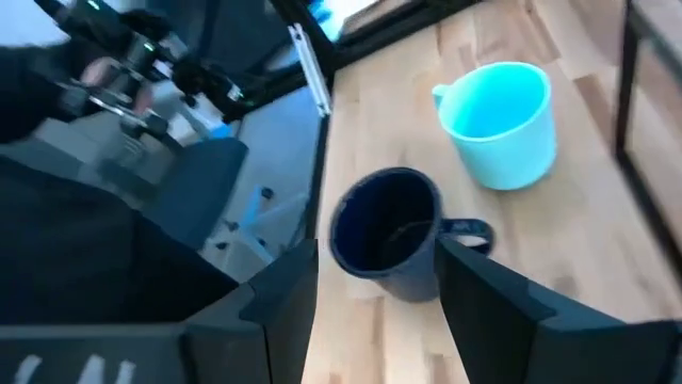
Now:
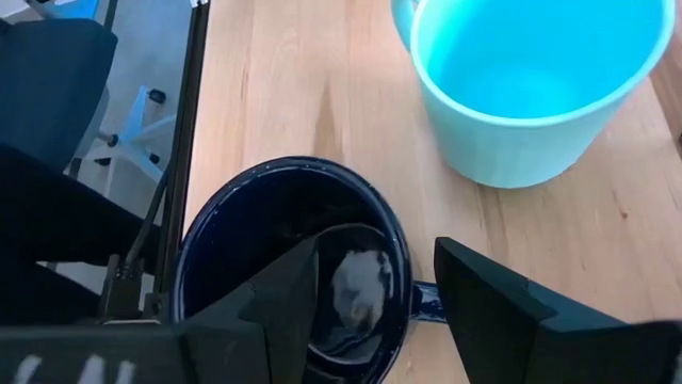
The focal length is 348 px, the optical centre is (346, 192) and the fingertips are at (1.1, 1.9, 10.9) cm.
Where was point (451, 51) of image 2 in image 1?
[468, 119]
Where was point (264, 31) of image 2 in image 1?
[366, 125]
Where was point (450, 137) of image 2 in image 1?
[472, 161]
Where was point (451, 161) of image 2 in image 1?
[478, 179]
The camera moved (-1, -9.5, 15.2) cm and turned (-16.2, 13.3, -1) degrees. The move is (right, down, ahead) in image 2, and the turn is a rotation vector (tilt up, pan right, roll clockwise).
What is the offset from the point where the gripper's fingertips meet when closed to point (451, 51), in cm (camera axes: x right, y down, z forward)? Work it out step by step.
Same point in image 1: (468, 119)
Lens distortion: small
Without the rotation = (468, 119) rotated by (16.2, -13.3, 1) degrees = (392, 15)
Parallax in x = 392 - 451 = -59 px
Pixels from centre = 392 - 346 = 46 px
Depth = (focal length * move right - pixels from centre * move ahead) / parallax = (348 * (-1) - 46 * 15.2) / (-59) = (-348 - 699.2) / (-59) = -1047.2 / (-59) = 17.7 cm
Right of the camera = (x - centre x) * depth / focal length = (451 - 346) * 17.7 / 348 = 5.3 cm
Down from the camera = (y - centre y) * depth / focal length = (51 - 192) * 17.7 / 348 = -7.2 cm
Offset = (right, down, depth) - fingertips = (5.3, -7.2, 17.7) - (1.1, 1.9, 10.9) = (4.2, -9.1, 6.8) cm
Is that point where the fingertips would close? no
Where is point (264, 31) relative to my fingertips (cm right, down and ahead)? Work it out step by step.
Same point in image 1: (366, 125)
Lens distortion: small
Without the rotation = (366, 125) rotated by (16.2, -13.3, 1) degrees = (284, 11)
Parallax in x = 284 - 264 = 20 px
Pixels from centre = 284 - 346 = -62 px
Depth = (focal length * move right - pixels from centre * move ahead) / parallax = (348 * (-1) - (-62) * 15.2) / 20 = (-348 - (-942.4)) / 20 = 594.4 / 20 = 29.7 cm
Right of the camera ≈ -7.1 cm
Down from the camera ≈ -13.9 cm
Offset = (right, down, depth) - fingertips = (-7.1, -13.9, 29.7) - (1.1, 1.9, 10.9) = (-8.2, -15.8, 18.8) cm
Is that point where the fingertips would close? no
